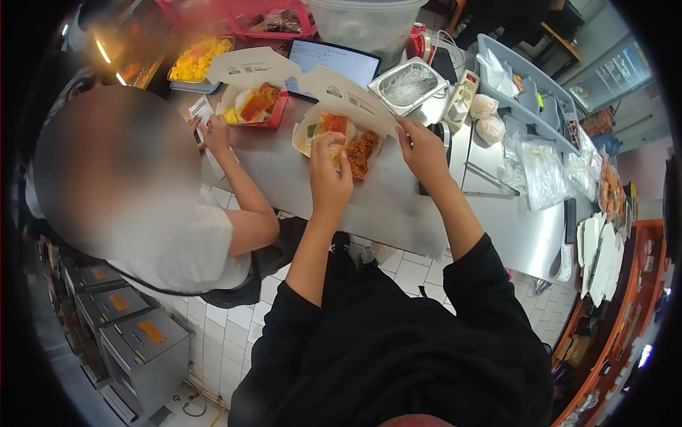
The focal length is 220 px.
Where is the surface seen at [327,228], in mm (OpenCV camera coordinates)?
(-30, 30, 336)

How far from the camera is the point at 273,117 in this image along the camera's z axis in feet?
1.61

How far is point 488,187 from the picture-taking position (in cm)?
50.5

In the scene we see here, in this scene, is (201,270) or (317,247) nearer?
(201,270)

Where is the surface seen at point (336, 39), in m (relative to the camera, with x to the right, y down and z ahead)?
(-0.026, -0.449, 0.454)

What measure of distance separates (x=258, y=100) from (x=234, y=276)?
437 mm

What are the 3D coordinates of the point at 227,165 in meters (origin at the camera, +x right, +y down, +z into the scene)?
(-0.267, -0.097, 0.435)

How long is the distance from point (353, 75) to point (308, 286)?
1.546ft

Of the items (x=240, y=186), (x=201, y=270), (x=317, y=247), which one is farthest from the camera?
(x=240, y=186)

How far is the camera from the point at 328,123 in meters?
0.47

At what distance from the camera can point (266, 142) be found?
22.34 inches

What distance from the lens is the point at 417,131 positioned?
13.36 inches

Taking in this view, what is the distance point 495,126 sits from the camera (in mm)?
468

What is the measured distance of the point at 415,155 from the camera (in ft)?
1.15

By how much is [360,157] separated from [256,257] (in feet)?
1.12

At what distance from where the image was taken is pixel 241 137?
57.3cm

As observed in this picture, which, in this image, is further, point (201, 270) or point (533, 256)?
point (533, 256)

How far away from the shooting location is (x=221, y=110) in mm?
489

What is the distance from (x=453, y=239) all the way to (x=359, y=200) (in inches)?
13.32

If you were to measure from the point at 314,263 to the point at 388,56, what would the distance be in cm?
52.6

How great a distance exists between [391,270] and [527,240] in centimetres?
92.1

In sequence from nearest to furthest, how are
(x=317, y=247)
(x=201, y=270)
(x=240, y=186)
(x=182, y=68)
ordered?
1. (x=201, y=270)
2. (x=317, y=247)
3. (x=240, y=186)
4. (x=182, y=68)
